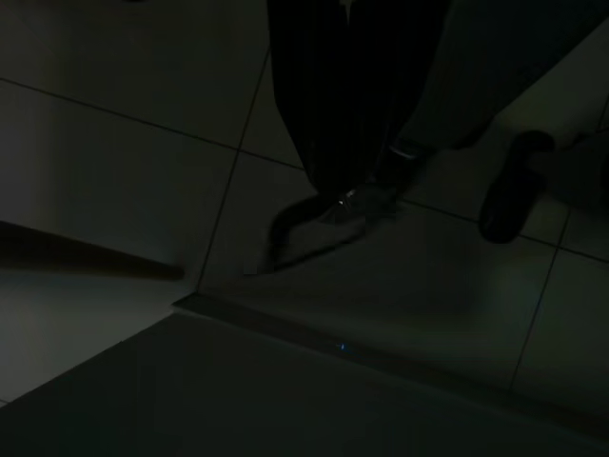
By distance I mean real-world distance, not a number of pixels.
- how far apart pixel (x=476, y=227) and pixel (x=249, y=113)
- About 432 millimeters.
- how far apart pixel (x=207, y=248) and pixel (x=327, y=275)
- About 217 millimeters.
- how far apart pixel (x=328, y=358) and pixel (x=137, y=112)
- About 531 millimeters.
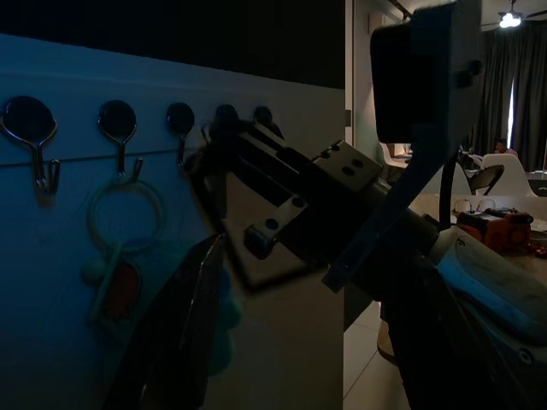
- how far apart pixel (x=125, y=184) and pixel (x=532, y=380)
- About 203 millimeters.
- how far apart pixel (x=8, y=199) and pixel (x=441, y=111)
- About 166 millimeters.
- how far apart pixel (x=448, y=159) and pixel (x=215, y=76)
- About 180 millimeters.
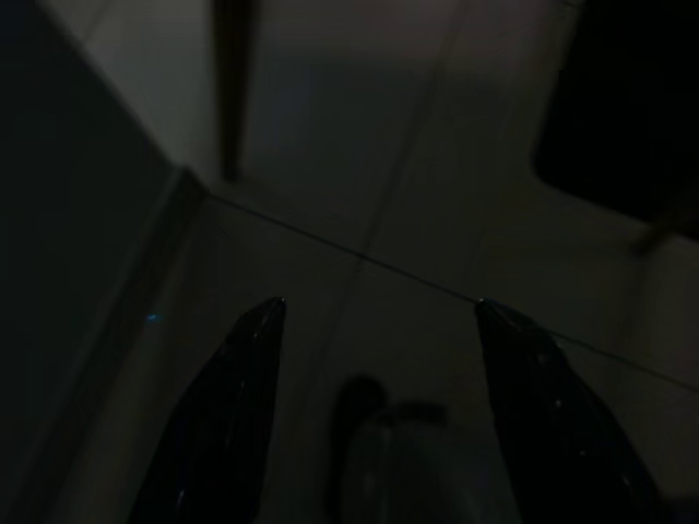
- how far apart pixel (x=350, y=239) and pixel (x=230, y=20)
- About 346 millimeters.
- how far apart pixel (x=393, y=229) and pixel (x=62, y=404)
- About 483 millimeters.
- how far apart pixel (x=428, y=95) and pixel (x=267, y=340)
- About 738 millimeters.
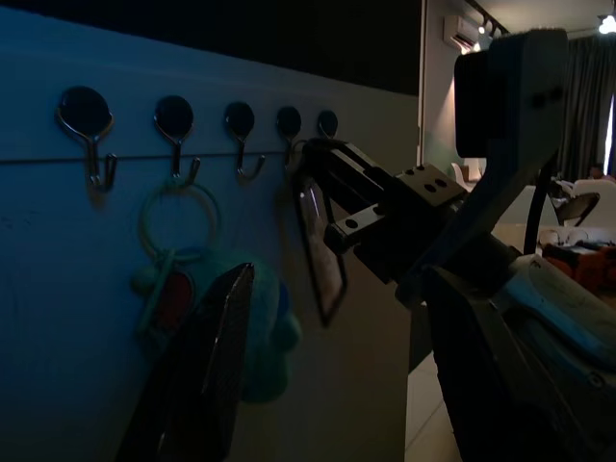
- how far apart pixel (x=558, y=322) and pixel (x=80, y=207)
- About 201 millimeters.
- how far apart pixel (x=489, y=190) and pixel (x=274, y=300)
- About 112 millimeters.
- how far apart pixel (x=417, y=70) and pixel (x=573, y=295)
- About 311 millimeters.
